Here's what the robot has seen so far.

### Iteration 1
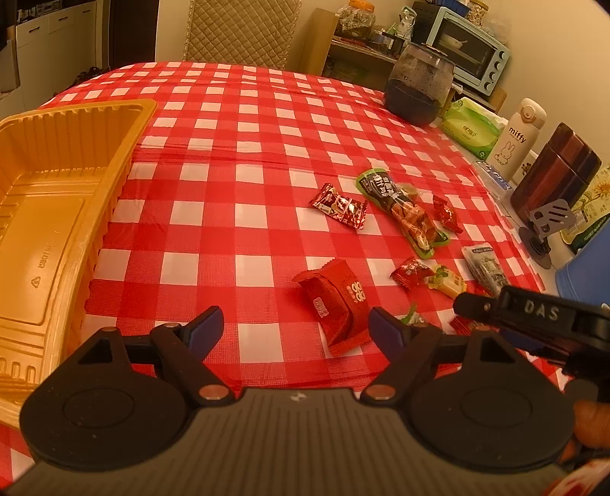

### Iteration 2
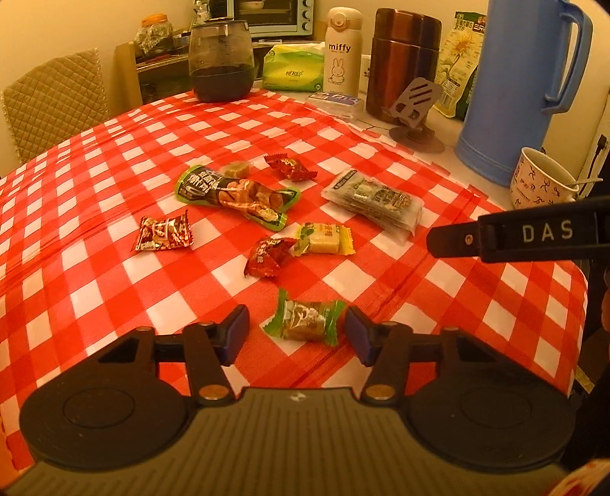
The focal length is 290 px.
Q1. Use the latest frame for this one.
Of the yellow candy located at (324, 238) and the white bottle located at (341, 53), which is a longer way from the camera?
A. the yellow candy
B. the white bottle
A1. B. the white bottle

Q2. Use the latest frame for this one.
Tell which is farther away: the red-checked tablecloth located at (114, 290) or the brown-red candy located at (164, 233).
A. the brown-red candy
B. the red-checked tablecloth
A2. A. the brown-red candy

